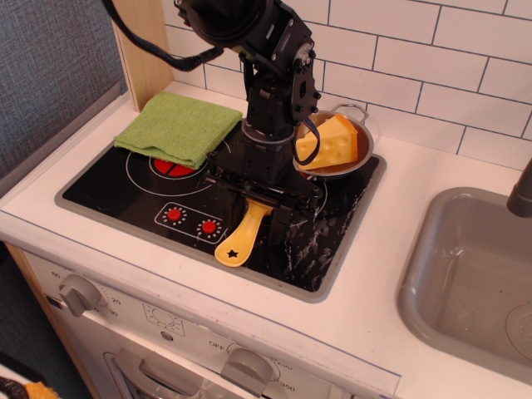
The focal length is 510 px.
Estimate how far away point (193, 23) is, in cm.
27.3
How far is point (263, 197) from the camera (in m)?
0.424
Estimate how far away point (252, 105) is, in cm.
36.7
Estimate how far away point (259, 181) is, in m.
0.405
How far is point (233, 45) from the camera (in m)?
0.265
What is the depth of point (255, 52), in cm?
29.7
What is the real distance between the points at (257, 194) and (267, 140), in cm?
6.7
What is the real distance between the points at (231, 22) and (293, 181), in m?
0.179
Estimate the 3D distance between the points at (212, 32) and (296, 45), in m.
0.073
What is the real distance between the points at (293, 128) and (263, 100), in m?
0.039
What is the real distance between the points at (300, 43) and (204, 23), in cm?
7.9
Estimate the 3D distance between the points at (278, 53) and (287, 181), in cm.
12.7
